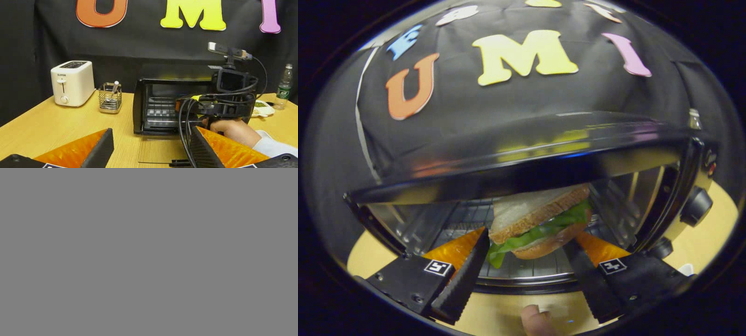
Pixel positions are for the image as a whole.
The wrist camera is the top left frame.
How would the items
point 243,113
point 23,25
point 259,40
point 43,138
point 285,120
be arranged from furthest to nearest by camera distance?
point 259,40 > point 23,25 > point 285,120 > point 43,138 > point 243,113

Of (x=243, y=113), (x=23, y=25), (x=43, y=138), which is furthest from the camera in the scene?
(x=23, y=25)

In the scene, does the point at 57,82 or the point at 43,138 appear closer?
the point at 43,138

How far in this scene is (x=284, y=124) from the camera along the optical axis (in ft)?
1.468

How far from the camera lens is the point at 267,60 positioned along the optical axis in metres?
0.769

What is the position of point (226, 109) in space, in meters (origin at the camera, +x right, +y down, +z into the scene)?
(0.130, 0.053, 0.275)

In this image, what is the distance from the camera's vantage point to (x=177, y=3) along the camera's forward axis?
2.359 feet

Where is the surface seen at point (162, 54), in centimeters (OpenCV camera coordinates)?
(6.0, -14.8, 77.1)

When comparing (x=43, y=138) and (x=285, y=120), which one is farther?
(x=285, y=120)

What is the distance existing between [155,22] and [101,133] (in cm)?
70.1

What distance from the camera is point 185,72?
0.456 metres

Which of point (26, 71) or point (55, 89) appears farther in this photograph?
point (26, 71)

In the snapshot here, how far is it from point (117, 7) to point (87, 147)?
75.6cm

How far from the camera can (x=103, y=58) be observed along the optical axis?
77.8 cm

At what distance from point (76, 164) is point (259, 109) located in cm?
63.5

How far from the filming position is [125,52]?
0.771 metres

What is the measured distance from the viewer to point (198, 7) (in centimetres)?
72.4

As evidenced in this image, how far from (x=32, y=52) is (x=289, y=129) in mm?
1129

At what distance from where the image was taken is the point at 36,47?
0.742 metres

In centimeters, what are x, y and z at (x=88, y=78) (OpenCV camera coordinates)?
(-23.2, -1.7, 65.3)

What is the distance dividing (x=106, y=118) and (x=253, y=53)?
29.73 inches

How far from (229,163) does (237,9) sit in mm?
875

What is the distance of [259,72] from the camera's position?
0.788 metres
